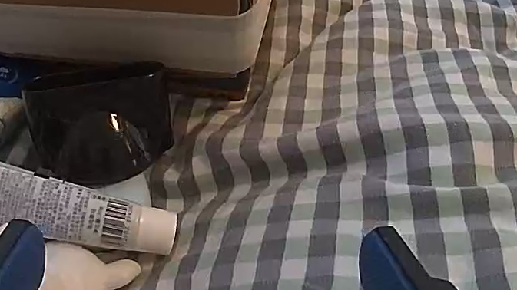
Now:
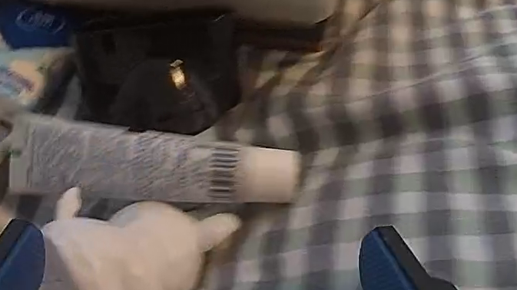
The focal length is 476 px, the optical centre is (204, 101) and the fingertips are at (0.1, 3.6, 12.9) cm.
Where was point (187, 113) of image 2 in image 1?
[124, 157]
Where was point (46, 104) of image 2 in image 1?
[0, 148]
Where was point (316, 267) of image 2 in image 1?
[221, 283]
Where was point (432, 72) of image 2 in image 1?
[337, 115]
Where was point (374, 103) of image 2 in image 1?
[281, 144]
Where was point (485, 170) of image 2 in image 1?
[372, 200]
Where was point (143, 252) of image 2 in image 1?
[61, 285]
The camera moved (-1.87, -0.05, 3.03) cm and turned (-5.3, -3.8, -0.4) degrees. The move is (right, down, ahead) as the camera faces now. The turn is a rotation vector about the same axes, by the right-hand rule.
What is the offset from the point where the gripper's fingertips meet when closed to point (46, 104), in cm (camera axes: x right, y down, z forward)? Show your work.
In image 1: (0, 148)
Lens distortion: too large to triangulate
Depth by eye ≈ 22.5 cm
Right of the camera ≈ -7.8 cm
Down from the camera ≈ 0.2 cm
From the fingertips = (right, down, depth) - fingertips = (-7.8, 0.2, 22.5) - (0.1, 3.6, 12.9) = (-7.9, -3.4, 9.6) cm
Would closing now pinch that exact spot? no
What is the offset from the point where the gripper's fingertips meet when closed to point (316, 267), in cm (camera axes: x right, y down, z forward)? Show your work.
In image 1: (221, 283)
Lens distortion: too large to triangulate
Depth by eye ≈ 13.9 cm
Right of the camera ≈ 3.5 cm
Down from the camera ≈ 5.2 cm
From the fingertips = (right, down, depth) - fingertips = (3.5, 5.2, 13.9) - (0.1, 3.6, 12.9) = (3.4, 1.6, 1.0) cm
Would closing now pinch that exact spot? maybe
